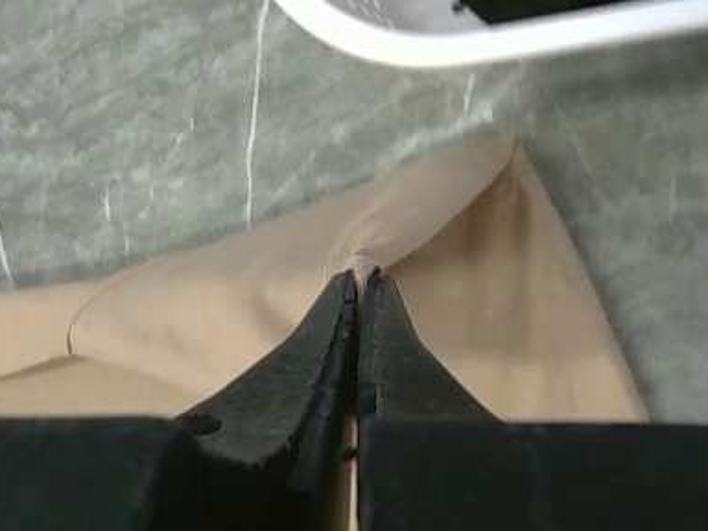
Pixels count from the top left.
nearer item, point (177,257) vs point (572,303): point (572,303)
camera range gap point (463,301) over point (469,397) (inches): 7.9
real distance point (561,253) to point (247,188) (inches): 5.5
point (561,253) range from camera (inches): 10.8
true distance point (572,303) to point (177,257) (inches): 6.8
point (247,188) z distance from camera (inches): 12.8
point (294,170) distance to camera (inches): 12.5
